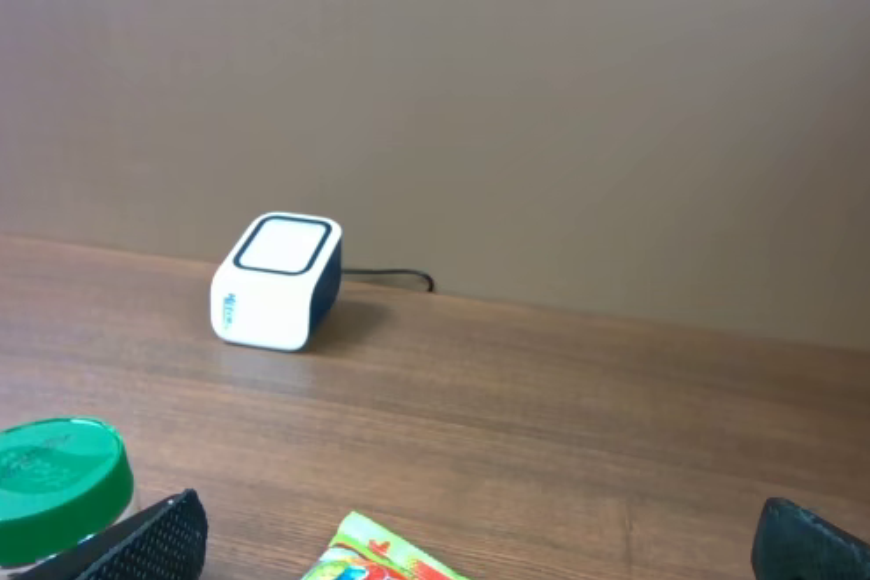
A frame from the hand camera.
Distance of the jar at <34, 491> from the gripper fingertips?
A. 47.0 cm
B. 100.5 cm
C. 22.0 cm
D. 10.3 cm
C.

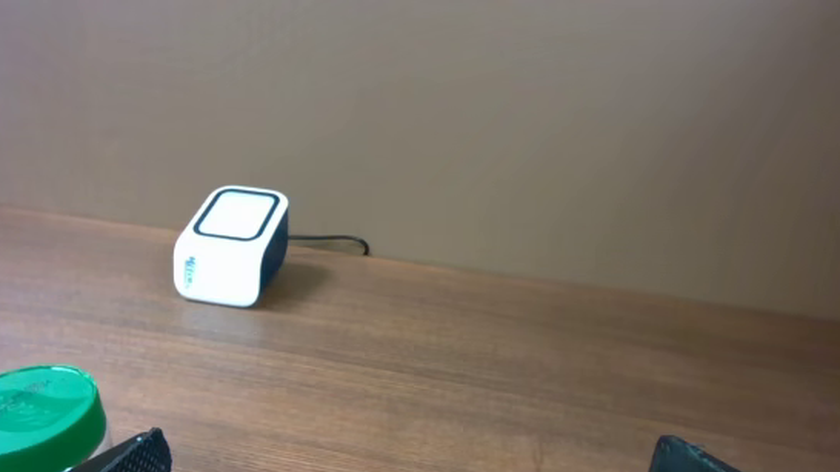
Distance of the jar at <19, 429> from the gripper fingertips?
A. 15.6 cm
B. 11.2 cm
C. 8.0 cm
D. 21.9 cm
D.

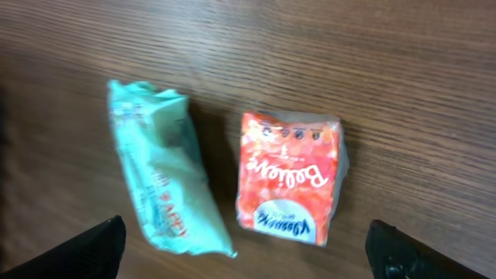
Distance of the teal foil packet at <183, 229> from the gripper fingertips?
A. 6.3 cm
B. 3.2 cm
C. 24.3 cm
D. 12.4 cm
A.

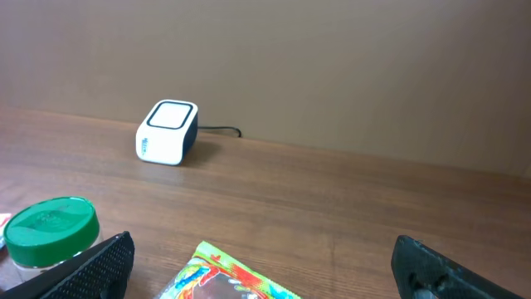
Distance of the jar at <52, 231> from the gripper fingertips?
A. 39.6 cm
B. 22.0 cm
B.

